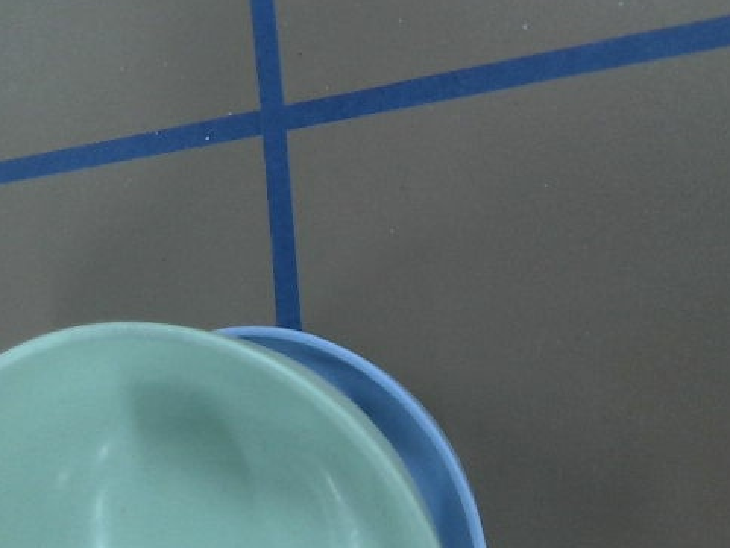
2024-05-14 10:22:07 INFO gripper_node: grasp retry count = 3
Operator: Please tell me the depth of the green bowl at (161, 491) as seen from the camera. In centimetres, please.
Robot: About 20.5 centimetres from the camera.
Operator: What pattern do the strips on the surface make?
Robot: A cross of blue lines
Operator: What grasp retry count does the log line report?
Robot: 3 retries
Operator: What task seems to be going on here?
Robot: It looks like bowls are being stacked or unstacked.
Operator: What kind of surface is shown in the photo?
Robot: A plain grey-brown surface marked with strips of tape.
